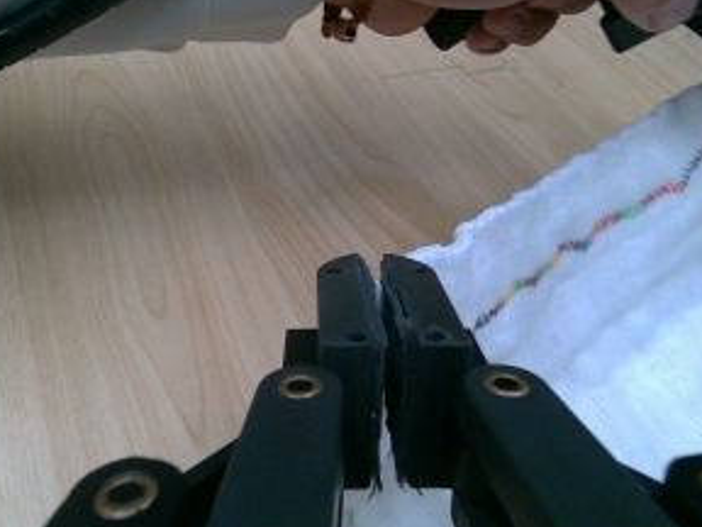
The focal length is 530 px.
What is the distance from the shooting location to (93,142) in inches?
9.30

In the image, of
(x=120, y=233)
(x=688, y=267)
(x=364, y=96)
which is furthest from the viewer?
(x=364, y=96)

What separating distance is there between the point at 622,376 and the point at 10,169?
0.268m

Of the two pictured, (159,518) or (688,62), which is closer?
(159,518)

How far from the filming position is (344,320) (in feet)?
0.270

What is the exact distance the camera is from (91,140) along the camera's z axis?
23.7 cm

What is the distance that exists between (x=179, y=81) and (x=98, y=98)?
4.2 cm

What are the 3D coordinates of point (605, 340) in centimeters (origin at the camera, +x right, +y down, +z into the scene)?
(10.3, 3.1, 21.8)

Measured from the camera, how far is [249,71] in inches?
11.48

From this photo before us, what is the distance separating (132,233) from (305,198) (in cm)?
7.7

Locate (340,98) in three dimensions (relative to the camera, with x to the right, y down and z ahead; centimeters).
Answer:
(-0.6, -9.2, 29.5)

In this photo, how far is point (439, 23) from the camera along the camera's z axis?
210mm

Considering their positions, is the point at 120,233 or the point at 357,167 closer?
the point at 120,233

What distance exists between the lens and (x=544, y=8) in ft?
0.637

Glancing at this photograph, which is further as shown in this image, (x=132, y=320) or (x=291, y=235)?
(x=291, y=235)

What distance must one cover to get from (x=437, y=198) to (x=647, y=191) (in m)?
0.094

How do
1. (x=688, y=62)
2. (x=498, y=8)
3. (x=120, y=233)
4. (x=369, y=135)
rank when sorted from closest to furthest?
1. (x=498, y=8)
2. (x=120, y=233)
3. (x=369, y=135)
4. (x=688, y=62)

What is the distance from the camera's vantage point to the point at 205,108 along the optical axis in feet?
0.871

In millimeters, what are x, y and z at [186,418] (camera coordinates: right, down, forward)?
(-54, 51, 172)

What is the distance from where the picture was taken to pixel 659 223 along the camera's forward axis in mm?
199

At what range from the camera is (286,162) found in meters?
0.255

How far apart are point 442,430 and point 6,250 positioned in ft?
0.616

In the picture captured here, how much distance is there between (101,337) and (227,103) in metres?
0.143
